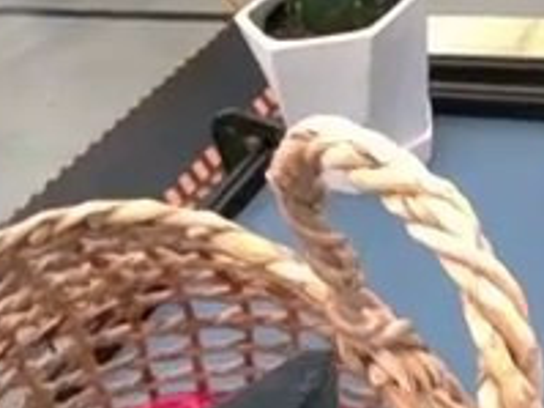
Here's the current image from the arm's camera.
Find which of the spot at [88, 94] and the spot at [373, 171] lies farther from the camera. The spot at [88, 94].
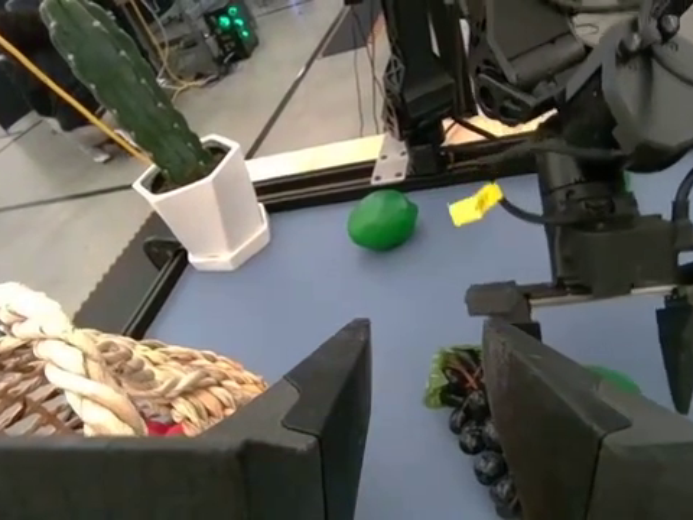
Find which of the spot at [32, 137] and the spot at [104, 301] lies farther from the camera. The spot at [32, 137].
